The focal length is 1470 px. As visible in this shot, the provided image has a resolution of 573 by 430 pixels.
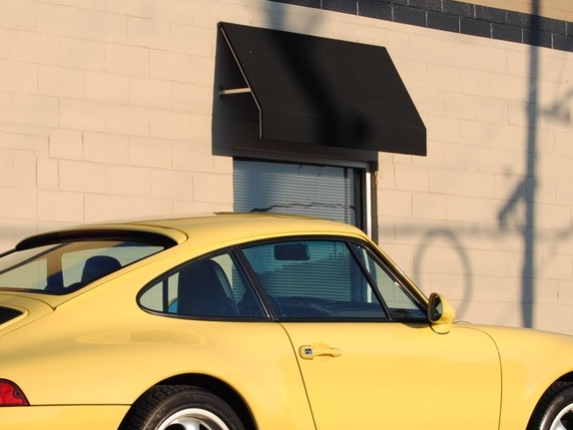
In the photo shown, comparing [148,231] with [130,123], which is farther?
[130,123]

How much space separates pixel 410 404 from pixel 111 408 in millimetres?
1633

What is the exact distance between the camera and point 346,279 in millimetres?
6914

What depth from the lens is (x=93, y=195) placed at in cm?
1249

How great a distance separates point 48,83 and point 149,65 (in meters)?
1.06

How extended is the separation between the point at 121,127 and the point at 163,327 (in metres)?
6.89

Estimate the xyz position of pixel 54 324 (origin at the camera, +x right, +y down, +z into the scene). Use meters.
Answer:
(-0.92, 0.43, 5.78)

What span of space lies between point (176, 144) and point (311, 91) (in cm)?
142

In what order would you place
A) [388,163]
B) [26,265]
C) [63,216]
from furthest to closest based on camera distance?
1. [388,163]
2. [63,216]
3. [26,265]

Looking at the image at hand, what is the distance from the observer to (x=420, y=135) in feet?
47.0

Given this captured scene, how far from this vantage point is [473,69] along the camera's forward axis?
51.3 ft

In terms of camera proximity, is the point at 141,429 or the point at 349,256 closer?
the point at 141,429

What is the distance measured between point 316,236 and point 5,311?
165cm

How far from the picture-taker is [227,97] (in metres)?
13.5

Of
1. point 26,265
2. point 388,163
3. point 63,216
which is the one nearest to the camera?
point 26,265

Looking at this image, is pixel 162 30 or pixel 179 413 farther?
pixel 162 30

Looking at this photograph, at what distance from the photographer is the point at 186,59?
43.5ft

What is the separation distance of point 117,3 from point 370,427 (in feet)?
23.6

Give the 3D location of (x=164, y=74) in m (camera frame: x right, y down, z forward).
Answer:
(-1.09, -1.25, 13.08)

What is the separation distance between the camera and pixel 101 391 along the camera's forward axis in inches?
220

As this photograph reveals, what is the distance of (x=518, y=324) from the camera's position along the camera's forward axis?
1546cm

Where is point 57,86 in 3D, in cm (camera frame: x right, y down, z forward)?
(-193, -109, 1236)

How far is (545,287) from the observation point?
16147 mm
